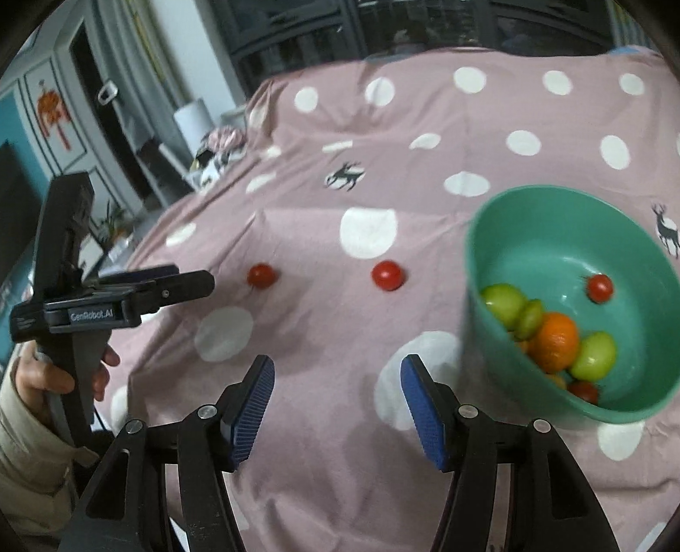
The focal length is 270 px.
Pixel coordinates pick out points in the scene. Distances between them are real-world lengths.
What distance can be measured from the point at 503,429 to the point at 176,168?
1.60 metres

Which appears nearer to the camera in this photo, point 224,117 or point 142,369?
point 142,369

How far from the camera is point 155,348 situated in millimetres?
233

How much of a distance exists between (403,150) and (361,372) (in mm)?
428

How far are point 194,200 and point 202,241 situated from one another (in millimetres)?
186

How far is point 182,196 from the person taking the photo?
1.28 meters

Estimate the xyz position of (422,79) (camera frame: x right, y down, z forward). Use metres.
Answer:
(0.174, -0.422, 0.437)

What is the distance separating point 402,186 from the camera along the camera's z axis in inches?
14.57

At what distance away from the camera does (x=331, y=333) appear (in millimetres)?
226

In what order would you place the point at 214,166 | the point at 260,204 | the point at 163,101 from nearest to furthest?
1. the point at 260,204
2. the point at 214,166
3. the point at 163,101

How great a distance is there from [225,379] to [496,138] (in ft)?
1.85

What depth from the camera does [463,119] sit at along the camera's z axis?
43.0 cm

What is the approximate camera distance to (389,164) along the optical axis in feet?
1.41

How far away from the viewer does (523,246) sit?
0.689 ft

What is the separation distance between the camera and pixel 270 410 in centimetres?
18.5

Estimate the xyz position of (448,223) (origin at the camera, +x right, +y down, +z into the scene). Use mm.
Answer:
(109, -54, 250)

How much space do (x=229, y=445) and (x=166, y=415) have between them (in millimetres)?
190

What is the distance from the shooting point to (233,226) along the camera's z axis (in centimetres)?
40.9

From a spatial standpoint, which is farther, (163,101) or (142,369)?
(163,101)

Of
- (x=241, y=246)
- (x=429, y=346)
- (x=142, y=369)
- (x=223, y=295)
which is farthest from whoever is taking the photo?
(x=241, y=246)

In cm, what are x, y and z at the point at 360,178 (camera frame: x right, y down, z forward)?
(3.4, -16.0, 41.7)

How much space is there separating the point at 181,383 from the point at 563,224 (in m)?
0.40

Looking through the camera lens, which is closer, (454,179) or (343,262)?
(343,262)
